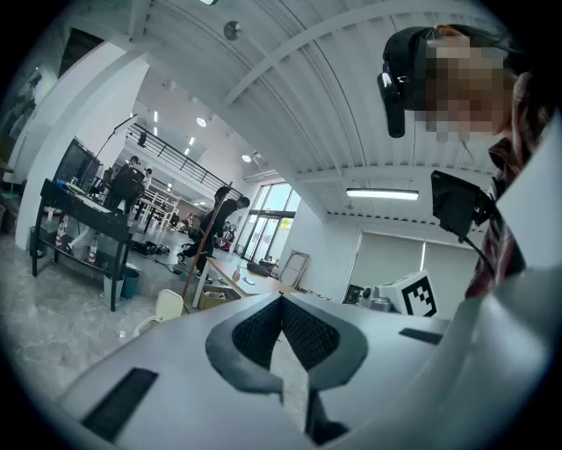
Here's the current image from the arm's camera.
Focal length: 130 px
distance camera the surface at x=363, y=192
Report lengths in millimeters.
The camera is 1989 mm from the surface at x=363, y=192.
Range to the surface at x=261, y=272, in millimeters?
I'd estimate 1998 mm.
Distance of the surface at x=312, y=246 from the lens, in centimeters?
Depth: 415.1 cm.
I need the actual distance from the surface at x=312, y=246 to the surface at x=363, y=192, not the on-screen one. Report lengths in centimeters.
I get 252.1 cm.
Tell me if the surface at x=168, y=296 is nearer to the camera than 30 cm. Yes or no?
no
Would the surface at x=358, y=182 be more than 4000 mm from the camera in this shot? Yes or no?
no
